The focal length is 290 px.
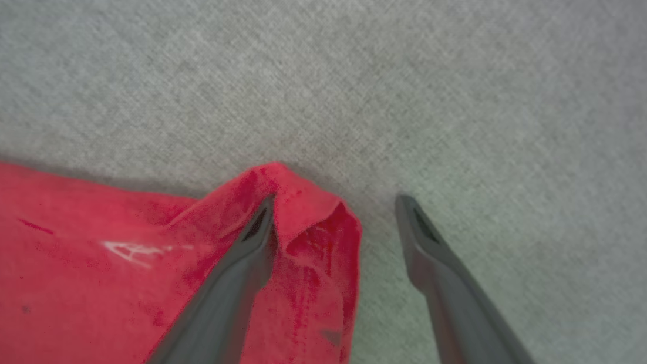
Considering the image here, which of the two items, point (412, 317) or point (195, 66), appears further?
point (412, 317)

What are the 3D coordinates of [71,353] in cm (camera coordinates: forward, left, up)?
(9.8, 8.9, -6.0)

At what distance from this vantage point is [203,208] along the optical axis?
0.301 feet

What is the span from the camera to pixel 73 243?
3.55 inches

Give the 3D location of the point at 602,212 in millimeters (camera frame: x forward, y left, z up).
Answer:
(110, -115, -13)

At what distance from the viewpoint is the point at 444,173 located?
0.333ft

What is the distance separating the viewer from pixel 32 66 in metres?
0.088

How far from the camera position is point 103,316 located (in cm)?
9.7

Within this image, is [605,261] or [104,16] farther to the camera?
[605,261]

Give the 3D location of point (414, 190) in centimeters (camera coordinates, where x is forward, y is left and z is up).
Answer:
(10.2, -3.3, -0.3)

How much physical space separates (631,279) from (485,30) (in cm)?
13.0

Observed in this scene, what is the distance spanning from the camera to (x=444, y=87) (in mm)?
97

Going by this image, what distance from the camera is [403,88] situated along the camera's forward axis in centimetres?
9.6

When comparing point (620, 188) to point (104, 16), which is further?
point (620, 188)

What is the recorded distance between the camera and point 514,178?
104mm

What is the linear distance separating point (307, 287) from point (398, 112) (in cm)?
6.9

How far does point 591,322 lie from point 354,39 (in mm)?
160

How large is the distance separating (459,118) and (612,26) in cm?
7.2

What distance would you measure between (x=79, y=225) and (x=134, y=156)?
0.026 metres

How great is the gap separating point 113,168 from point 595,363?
0.223m

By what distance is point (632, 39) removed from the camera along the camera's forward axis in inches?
3.99
